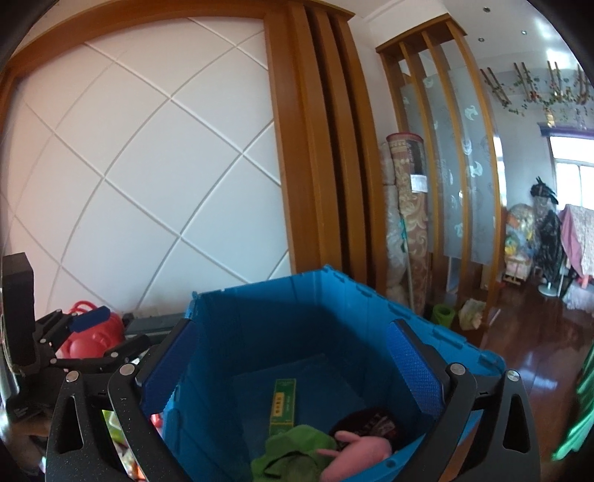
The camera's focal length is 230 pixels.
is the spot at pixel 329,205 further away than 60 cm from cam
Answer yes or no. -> yes
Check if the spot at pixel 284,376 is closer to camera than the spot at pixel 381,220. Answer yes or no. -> yes
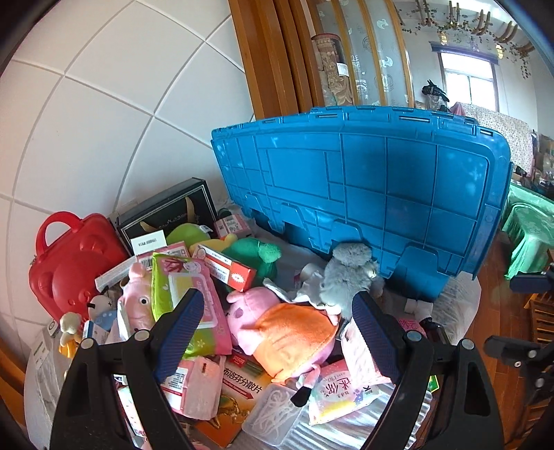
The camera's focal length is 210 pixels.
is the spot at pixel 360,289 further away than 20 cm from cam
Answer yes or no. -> yes
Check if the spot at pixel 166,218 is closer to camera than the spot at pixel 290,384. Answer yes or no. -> no
